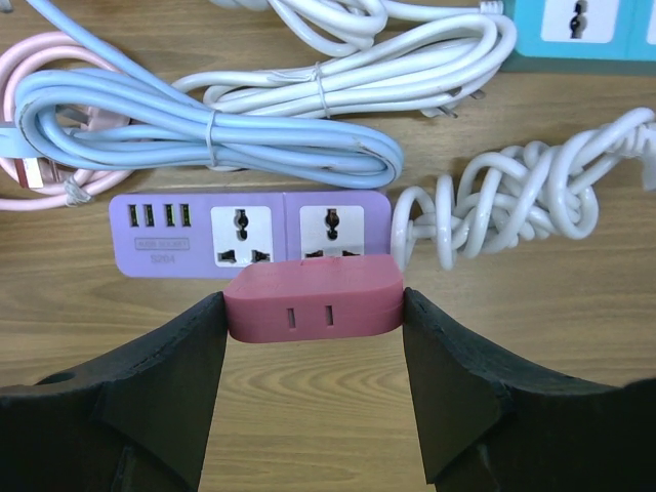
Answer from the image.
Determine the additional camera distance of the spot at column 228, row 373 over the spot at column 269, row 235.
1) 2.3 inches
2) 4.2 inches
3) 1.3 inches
1
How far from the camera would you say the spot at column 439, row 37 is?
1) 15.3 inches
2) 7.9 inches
2
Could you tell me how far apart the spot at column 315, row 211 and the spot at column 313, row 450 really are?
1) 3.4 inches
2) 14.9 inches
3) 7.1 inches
3
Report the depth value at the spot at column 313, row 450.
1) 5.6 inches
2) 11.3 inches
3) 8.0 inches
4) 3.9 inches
2
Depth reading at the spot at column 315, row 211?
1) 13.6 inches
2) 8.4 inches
2
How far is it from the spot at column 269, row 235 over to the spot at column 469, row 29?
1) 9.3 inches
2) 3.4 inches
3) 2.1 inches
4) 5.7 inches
4
